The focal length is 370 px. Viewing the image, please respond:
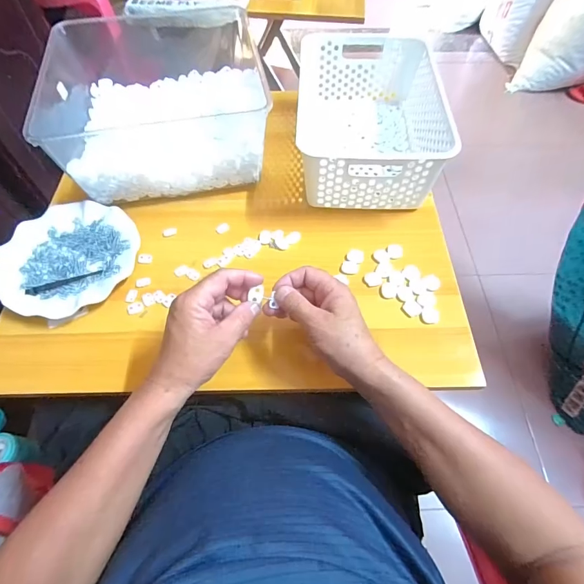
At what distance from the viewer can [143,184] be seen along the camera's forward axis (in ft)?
1.745

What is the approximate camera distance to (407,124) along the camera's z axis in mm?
649

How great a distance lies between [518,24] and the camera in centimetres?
154.0

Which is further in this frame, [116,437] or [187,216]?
[187,216]

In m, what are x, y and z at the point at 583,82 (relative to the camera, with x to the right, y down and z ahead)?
(1.167, -0.841, 1.470)

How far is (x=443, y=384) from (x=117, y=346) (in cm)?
39.3

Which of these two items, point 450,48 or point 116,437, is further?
point 450,48

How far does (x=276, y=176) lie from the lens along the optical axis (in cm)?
59.8

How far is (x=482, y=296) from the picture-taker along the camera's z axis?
3.465 feet

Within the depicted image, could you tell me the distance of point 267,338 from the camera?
1.488 ft

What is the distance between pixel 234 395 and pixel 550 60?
5.918 feet

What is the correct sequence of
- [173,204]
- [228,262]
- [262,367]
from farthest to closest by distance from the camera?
1. [173,204]
2. [228,262]
3. [262,367]

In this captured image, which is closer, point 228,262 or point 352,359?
point 352,359

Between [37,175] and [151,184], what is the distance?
0.486m

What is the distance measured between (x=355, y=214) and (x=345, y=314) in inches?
9.59

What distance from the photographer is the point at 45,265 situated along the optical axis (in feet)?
1.649

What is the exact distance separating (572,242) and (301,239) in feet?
1.970

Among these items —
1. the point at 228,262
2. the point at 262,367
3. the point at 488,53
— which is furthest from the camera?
the point at 488,53

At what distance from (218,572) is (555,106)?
2.023 metres

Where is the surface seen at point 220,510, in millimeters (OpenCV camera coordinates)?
(-56, 170, 286)

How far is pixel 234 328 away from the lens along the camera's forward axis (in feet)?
1.162

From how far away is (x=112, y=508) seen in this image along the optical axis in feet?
1.021

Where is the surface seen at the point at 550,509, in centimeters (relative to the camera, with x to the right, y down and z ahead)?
(21.6, 18.2, 30.7)
